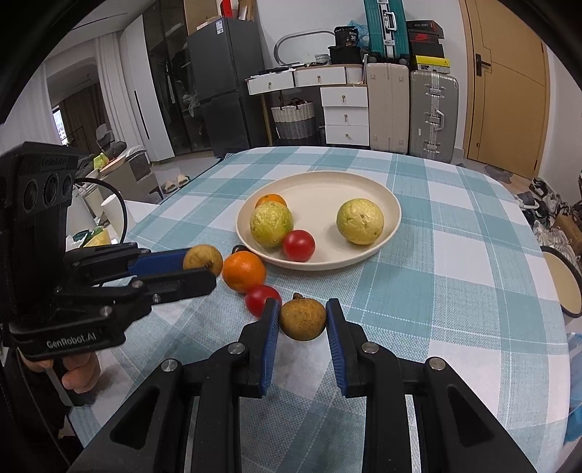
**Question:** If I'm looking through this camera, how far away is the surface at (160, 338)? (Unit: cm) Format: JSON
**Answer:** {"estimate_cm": 18.6}

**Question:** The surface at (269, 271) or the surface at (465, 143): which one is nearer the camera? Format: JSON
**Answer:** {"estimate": "surface at (269, 271)"}

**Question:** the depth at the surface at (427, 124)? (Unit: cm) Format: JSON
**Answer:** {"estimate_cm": 144.0}

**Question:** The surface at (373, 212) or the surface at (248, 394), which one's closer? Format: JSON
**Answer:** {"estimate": "surface at (248, 394)"}

